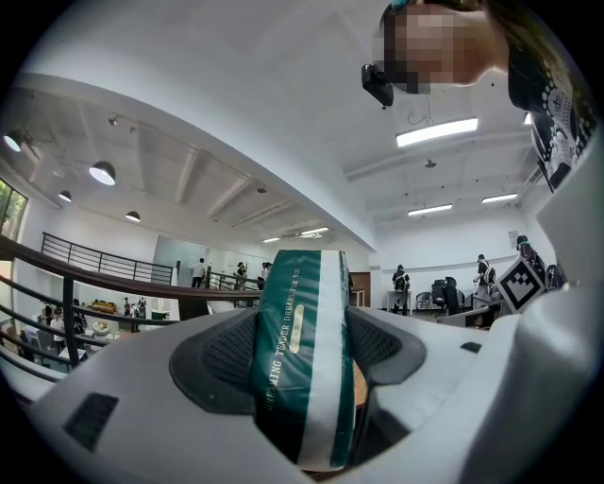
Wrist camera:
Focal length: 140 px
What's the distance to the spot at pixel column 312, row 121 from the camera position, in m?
It's about 2.130 metres away.
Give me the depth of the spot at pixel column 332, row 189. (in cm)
257.6 centimetres from the camera.
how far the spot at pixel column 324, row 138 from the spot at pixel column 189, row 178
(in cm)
It's about 416.6 centimetres.
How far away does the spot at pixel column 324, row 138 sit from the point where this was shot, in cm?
About 245.1 centimetres.
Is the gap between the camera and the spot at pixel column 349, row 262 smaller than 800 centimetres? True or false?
true
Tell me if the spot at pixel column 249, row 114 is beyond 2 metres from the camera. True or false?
false
